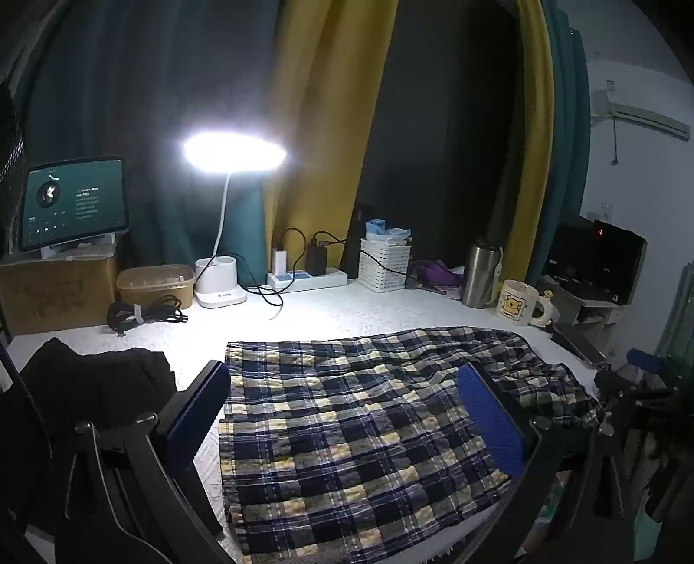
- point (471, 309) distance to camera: 0.584 metres.
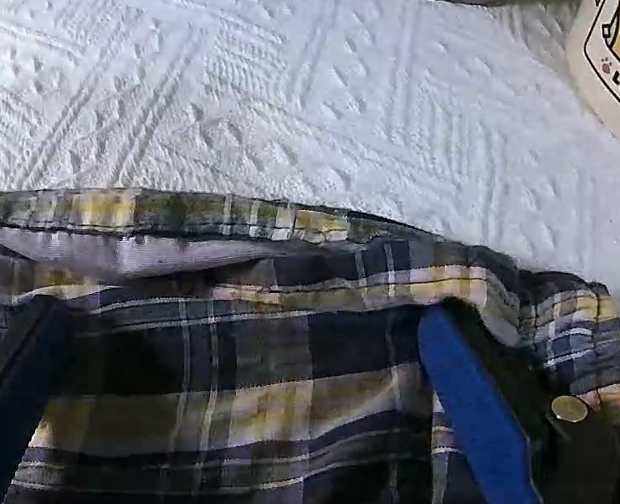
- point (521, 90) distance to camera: 0.163 metres.
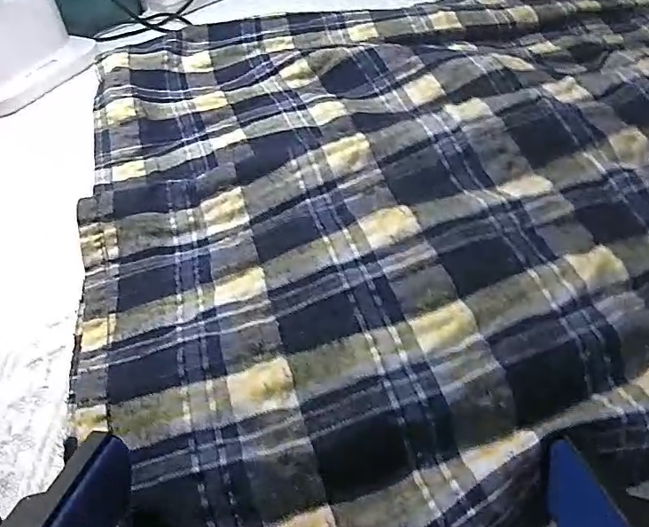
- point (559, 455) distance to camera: 0.103 metres.
